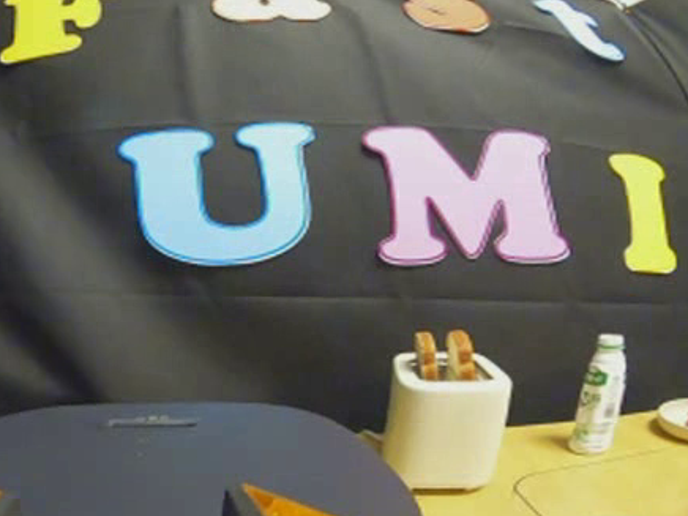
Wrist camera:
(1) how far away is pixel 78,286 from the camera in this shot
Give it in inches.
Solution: 30.2 in
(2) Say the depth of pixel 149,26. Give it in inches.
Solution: 33.6 in
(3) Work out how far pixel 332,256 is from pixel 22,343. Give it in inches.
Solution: 23.3 in
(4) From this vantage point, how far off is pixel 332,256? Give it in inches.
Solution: 33.8 in
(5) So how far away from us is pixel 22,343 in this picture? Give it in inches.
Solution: 30.0 in
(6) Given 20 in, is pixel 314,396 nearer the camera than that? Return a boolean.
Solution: false
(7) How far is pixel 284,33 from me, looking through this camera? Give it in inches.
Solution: 34.7 in
